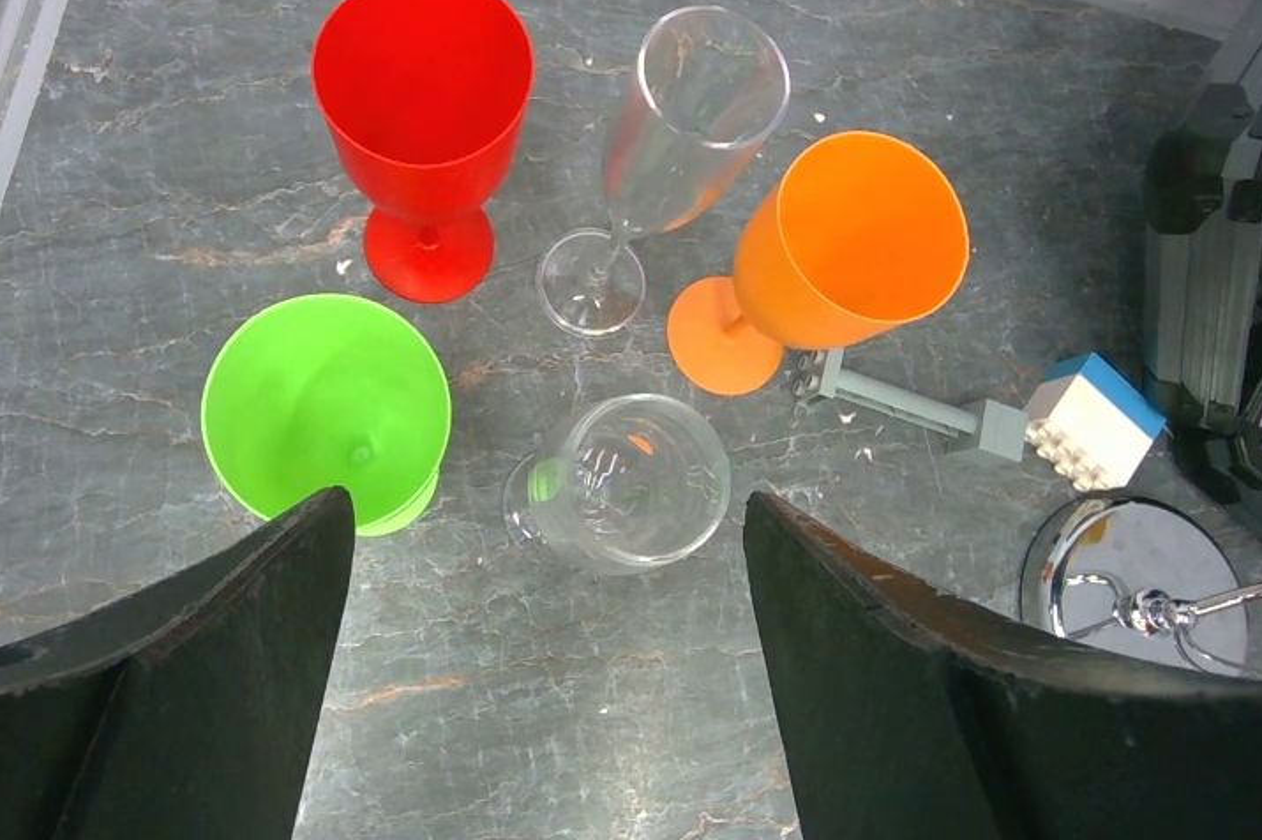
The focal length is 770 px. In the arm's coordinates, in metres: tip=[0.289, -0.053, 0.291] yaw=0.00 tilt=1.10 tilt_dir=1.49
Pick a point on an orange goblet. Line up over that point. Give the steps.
Orange goblet: pixel (855, 247)
Spot straight below the gripper: (477, 560)
Gap right in the image ≈ 0.171 m
Gap up in the image ≈ 0.142 m
Image right, in the arm's axes = (cos(yaw), sin(yaw)) = (cos(0.00), sin(0.00)) = (1.000, 0.000)
Image up, in the arm's axes = (-sin(yaw), cos(yaw)) = (0.000, 1.000)
Move = gap right * image right + gap up * image up = 0.171 * (1.000, 0.000) + 0.142 * (0.000, 1.000) = (0.171, 0.142) m
Target = tip + move = (0.289, -0.053) + (0.171, 0.142) = (0.460, 0.089) m
Length of the move = sqrt(0.171^2 + 0.142^2) = 0.222 m
Lined up already (within 0.02 m)? 0.222 >= 0.02, so no
